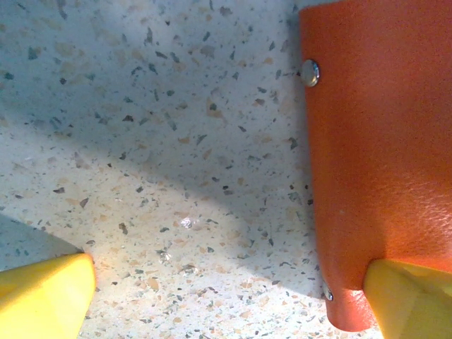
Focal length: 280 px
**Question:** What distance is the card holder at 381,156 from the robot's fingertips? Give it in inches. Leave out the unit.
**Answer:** 2.3

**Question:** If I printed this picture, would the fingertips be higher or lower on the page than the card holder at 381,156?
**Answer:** lower

